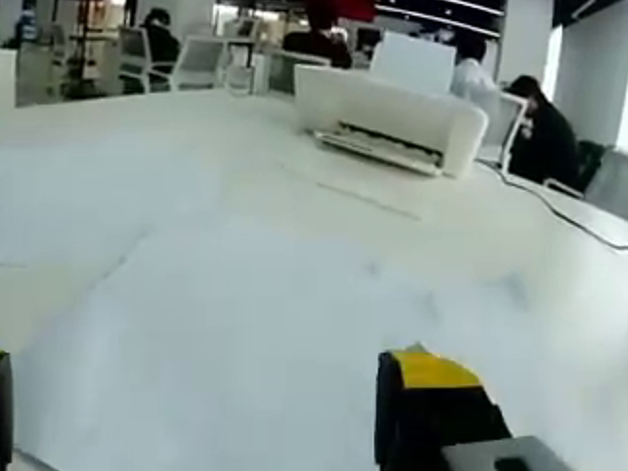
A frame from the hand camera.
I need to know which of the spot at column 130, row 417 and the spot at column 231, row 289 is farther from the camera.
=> the spot at column 231, row 289
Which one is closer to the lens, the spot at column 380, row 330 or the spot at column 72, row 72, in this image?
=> the spot at column 380, row 330
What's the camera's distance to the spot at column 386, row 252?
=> 42.9 cm
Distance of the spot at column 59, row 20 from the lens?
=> 387.0 cm
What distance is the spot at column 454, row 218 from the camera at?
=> 58.1 cm
